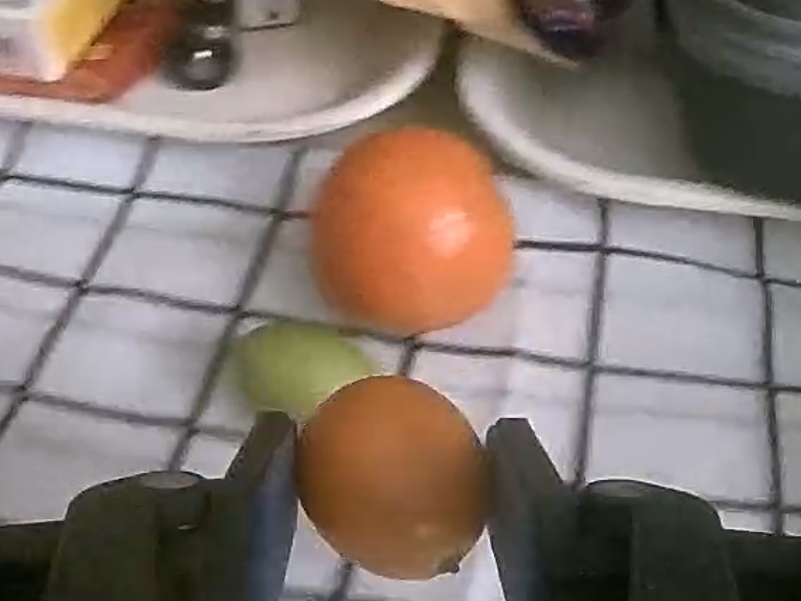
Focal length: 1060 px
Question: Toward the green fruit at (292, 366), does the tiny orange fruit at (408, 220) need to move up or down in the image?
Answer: down

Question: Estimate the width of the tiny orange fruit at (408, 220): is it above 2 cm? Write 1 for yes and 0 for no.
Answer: 1

